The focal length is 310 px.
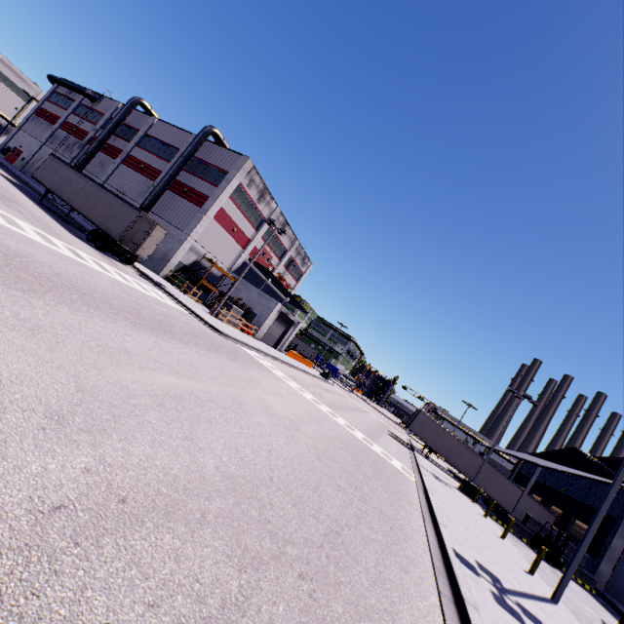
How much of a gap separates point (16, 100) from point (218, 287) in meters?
67.0

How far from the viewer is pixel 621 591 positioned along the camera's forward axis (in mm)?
22219

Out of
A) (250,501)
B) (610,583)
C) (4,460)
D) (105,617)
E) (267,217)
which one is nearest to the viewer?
(105,617)

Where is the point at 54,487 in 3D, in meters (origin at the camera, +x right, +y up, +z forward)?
(-2.62, -1.77, 3.16)

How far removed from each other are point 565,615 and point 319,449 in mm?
9643

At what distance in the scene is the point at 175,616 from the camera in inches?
109

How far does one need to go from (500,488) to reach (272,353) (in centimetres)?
2737

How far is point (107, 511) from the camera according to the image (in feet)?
10.8

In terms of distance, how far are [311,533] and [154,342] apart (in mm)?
7369

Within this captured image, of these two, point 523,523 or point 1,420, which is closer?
point 1,420

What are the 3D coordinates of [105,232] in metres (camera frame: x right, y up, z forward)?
(-14.70, 5.66, 22.23)

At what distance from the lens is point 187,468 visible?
4.91m

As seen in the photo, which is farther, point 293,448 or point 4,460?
point 293,448

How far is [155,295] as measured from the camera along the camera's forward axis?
1922cm

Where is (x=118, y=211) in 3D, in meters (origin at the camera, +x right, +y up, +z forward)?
(-14.05, 7.33, 22.66)

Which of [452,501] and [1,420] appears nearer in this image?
[1,420]

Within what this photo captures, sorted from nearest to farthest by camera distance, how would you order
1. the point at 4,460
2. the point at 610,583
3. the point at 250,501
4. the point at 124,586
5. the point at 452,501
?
the point at 124,586 → the point at 4,460 → the point at 250,501 → the point at 452,501 → the point at 610,583

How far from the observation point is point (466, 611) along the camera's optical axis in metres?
5.94

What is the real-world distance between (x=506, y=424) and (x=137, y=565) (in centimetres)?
3121

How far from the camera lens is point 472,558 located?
9516 millimetres

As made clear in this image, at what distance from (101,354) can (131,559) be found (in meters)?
4.89

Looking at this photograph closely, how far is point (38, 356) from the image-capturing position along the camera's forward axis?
5.12m

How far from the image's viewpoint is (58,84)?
45.5 meters
